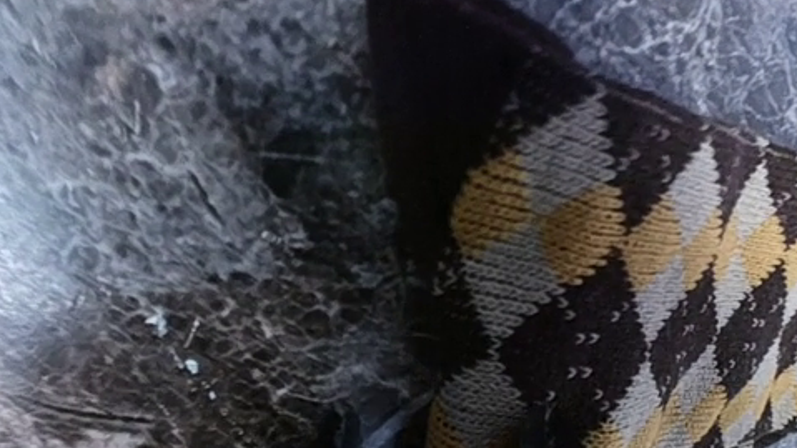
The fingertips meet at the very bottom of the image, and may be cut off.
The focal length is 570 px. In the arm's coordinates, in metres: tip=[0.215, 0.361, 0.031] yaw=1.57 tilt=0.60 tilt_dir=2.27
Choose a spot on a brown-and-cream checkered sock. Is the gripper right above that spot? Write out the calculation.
Brown-and-cream checkered sock: pixel (649, 262)
Spot straight below the gripper: (396, 385)
Gap right in the image ~ 0.035 m
Gap up in the image ~ 0.023 m
Image right, in the arm's axes = (cos(yaw), sin(yaw)) = (cos(1.57), sin(1.57)) = (0.001, 1.000)
Image up, in the arm's axes = (-sin(yaw), cos(yaw)) = (-1.000, 0.001)
Move = gap right * image right + gap up * image up = 0.035 * (0.001, 1.000) + 0.023 * (-1.000, 0.001) = (-0.023, 0.035) m
Goal = tip + move = (0.215, 0.361) + (-0.023, 0.035) = (0.192, 0.396) m
Length of the move = sqrt((-0.023)**2 + 0.035**2) = 0.042 m
Lined up (within 0.02 m)? 0.042 >= 0.02, so no
